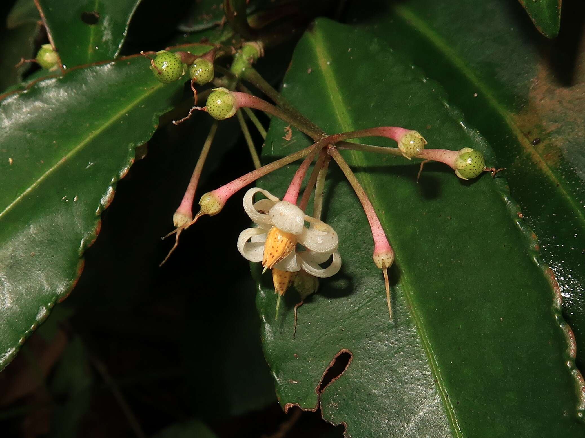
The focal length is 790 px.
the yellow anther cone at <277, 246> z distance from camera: 3.6 inches
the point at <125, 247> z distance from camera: 5.9 inches
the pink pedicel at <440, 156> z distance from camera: 3.7 inches
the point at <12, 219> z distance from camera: 4.0 inches
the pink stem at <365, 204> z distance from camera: 3.7 inches
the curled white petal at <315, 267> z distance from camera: 3.8 inches
